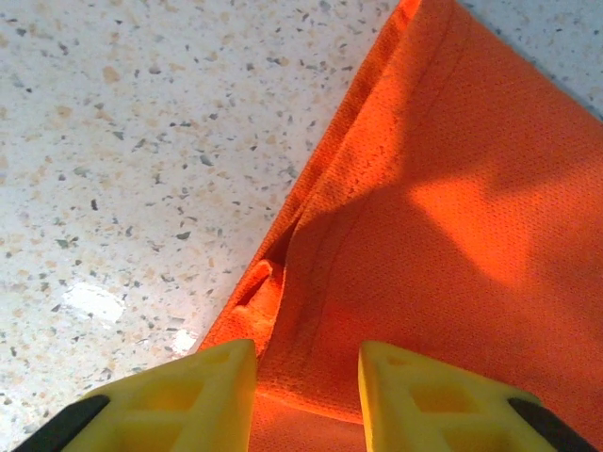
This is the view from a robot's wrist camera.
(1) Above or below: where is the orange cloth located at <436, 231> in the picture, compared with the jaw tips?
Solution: Above
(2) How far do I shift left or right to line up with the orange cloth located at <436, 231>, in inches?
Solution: Right 1.8 inches
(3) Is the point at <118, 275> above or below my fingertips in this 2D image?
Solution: Above
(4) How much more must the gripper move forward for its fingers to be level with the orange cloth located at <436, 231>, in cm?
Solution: 4.6 centimetres
